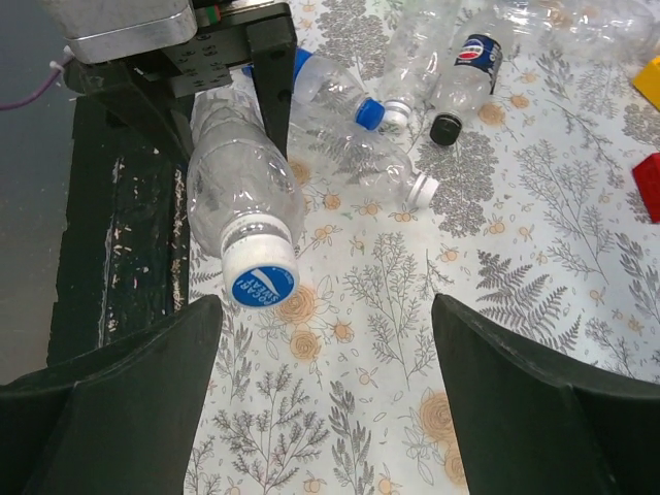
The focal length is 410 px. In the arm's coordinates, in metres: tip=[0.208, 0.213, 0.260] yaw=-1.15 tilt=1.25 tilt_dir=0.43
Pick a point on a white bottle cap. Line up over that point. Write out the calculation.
White bottle cap: pixel (260, 265)
Going straight down, the gripper lands at: (339, 370)
Offset right in the image ≈ -0.024 m
Offset up in the image ≈ 0.014 m
Image right, in the arm's axes = (cos(yaw), sin(yaw)) = (cos(-1.15), sin(-1.15)) = (0.408, -0.913)
Image up, in the arm's axes = (-sin(yaw), cos(yaw)) = (0.913, 0.408)
Move = offset right * image right + offset up * image up = -0.024 * (0.408, -0.913) + 0.014 * (0.913, 0.408) = (0.003, 0.028) m
Target = tip + move = (0.208, 0.213) + (0.003, 0.028) = (0.211, 0.241) m
Length of the move = sqrt(0.003^2 + 0.028^2) = 0.028 m
Lined up already (within 0.02 m)? 0.028 >= 0.02, so no
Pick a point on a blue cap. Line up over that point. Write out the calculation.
Blue cap: pixel (369, 113)
Going straight down, the gripper lands at: (339, 370)
Offset right in the image ≈ 0.035 m
Offset up in the image ≈ 0.254 m
Image right, in the arm's axes = (cos(yaw), sin(yaw)) = (cos(-1.15), sin(-1.15)) = (0.408, -0.913)
Image up, in the arm's axes = (-sin(yaw), cos(yaw)) = (0.913, 0.408)
Move = offset right * image right + offset up * image up = 0.035 * (0.408, -0.913) + 0.254 * (0.913, 0.408) = (0.246, 0.072) m
Target = tip + move = (0.208, 0.213) + (0.246, 0.072) = (0.454, 0.285) m
Length of the move = sqrt(0.246^2 + 0.072^2) = 0.256 m
Lined up already (within 0.02 m)? 0.256 >= 0.02, so no
